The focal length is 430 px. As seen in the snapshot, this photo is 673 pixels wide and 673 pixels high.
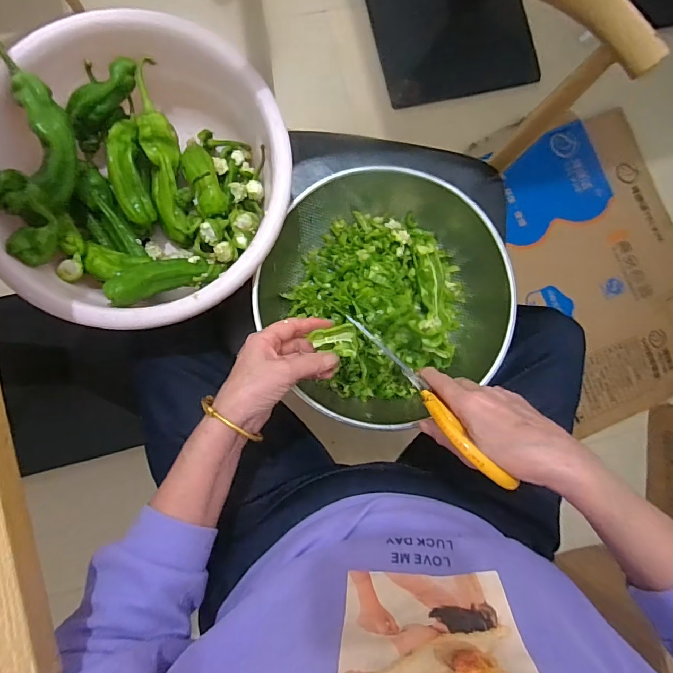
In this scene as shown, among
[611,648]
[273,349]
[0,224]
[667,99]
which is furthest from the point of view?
[667,99]

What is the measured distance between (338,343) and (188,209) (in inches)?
11.34

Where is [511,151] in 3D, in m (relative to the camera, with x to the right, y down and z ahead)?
(0.242, -0.257, 0.591)

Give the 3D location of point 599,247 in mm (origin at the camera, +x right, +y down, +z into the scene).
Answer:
(650, -220, 1055)

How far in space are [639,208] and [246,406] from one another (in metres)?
1.142

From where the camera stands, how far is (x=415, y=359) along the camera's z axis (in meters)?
0.540

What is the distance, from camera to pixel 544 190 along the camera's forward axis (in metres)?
1.065

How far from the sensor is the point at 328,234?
1.910ft

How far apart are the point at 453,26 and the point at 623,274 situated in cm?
69.7

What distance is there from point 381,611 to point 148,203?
505 mm

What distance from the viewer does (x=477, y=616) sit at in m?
0.279

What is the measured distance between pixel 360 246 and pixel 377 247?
0.023 m

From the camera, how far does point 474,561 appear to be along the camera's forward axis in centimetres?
32.3

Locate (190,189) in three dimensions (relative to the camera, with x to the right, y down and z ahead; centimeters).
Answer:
(-18.5, -18.7, 54.0)

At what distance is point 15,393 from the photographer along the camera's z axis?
485 mm

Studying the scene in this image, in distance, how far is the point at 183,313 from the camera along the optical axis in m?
0.445

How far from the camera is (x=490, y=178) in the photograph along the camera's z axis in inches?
24.47

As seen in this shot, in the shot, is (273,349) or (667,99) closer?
(273,349)

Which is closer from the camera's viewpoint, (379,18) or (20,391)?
(20,391)

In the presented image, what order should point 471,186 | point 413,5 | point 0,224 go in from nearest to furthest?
point 0,224
point 471,186
point 413,5

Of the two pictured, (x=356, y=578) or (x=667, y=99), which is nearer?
(x=356, y=578)

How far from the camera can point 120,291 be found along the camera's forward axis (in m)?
0.459

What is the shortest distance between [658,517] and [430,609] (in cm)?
17.5
